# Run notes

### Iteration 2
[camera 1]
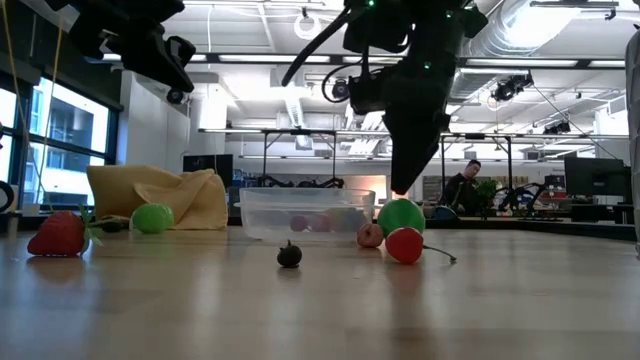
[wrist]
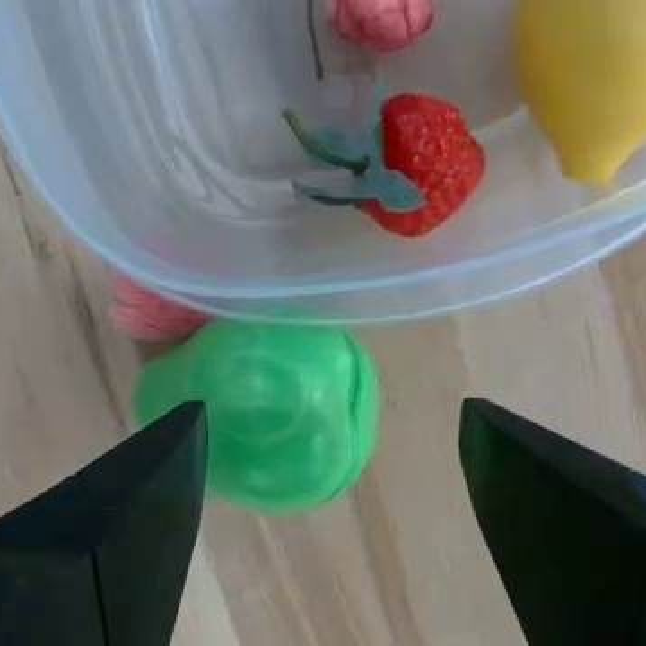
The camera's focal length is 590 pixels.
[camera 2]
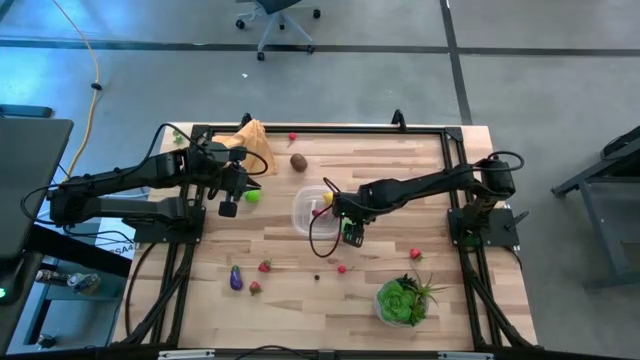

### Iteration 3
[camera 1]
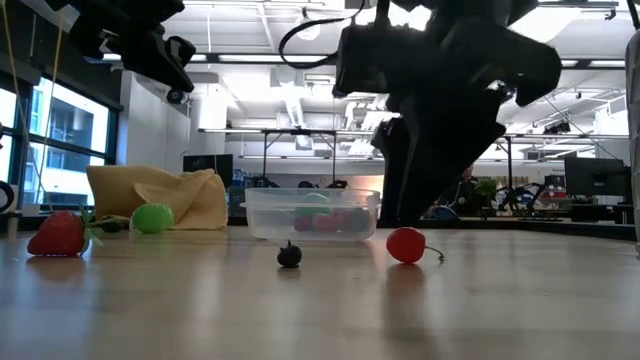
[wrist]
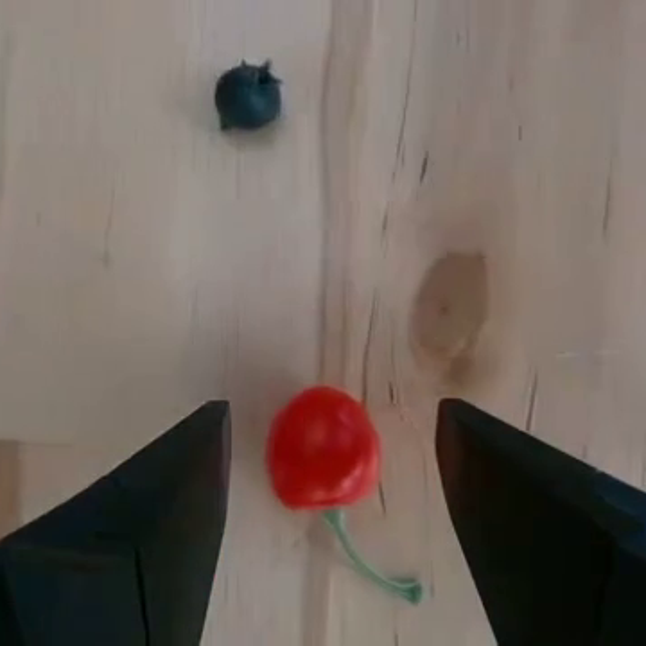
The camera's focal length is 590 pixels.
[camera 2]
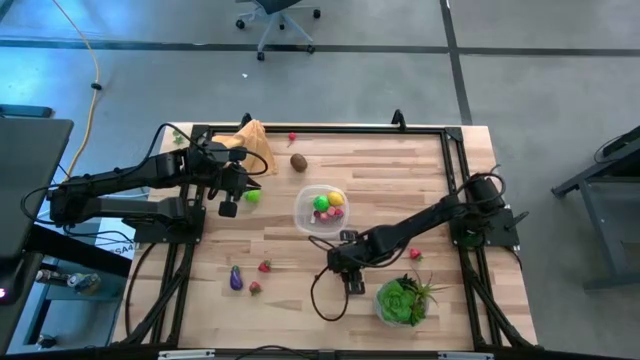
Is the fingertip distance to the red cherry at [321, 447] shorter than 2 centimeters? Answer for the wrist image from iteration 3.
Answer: yep
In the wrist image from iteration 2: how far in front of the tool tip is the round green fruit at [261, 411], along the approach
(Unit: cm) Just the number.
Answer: 0.9
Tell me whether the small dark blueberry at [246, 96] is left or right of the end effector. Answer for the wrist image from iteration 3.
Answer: left
